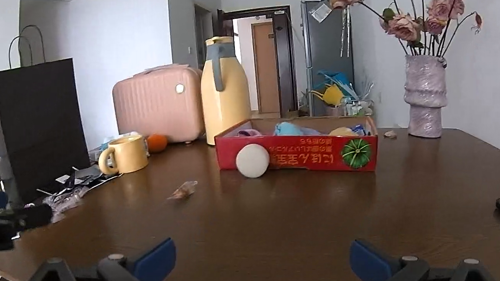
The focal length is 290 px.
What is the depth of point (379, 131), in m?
0.849
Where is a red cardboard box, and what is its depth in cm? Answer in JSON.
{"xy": [298, 155], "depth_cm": 55.1}
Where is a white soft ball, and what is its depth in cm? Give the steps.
Pixel: (253, 162)
Edges: (240, 173), (265, 148)
Apparent span = sqrt((265 - 240)**2 + (173 - 148)**2) = 35 px
Real span ~ 6.6 cm
Distance = focal length * real span / apparent span = 290 * 6.6 / 35 = 54.7 cm
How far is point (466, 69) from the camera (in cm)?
74.1
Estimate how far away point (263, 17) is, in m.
4.785
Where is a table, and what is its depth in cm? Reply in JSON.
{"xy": [302, 215], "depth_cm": 39.4}
